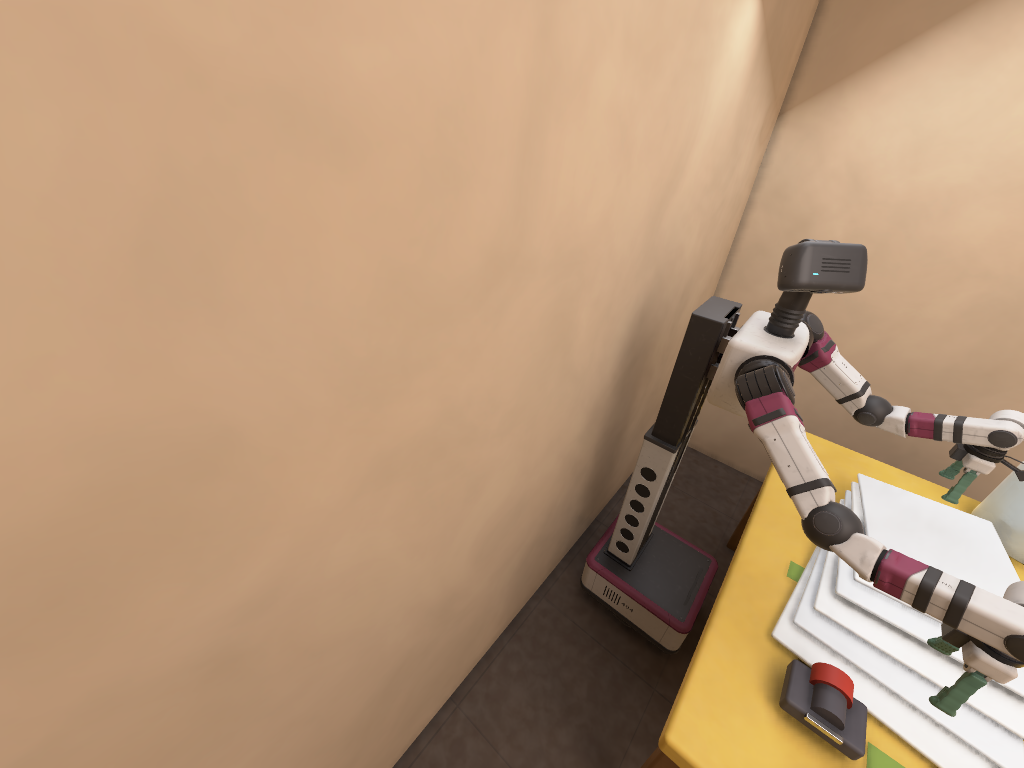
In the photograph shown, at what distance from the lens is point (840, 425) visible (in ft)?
6.421

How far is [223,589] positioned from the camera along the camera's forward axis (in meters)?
0.509

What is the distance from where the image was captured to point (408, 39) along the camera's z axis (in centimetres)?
41.5

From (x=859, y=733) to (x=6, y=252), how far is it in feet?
4.330

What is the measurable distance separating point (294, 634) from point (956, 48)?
2452 mm

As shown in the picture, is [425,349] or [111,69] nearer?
[111,69]

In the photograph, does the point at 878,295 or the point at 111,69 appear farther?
the point at 878,295

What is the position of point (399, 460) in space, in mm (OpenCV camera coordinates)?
(-190, 129, 674)

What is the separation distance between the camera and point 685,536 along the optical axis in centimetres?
198.9

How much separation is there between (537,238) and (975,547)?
4.718ft

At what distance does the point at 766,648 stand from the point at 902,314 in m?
1.558

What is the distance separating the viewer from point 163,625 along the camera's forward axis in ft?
1.529

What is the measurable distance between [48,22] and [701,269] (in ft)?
6.016

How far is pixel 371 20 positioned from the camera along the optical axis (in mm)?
382

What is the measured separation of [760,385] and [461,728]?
1415mm

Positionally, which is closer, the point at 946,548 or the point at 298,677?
the point at 298,677

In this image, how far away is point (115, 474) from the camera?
0.370 metres

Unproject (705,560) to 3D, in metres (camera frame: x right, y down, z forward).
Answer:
(0.785, 0.716, 1.616)

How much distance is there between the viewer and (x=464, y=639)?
1271 millimetres

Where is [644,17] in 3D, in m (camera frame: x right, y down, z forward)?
(0.234, -0.648, 0.705)

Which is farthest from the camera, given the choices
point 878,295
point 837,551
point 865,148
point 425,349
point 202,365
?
point 878,295

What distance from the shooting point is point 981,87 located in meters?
1.310

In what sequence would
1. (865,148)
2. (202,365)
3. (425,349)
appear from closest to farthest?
(202,365)
(425,349)
(865,148)
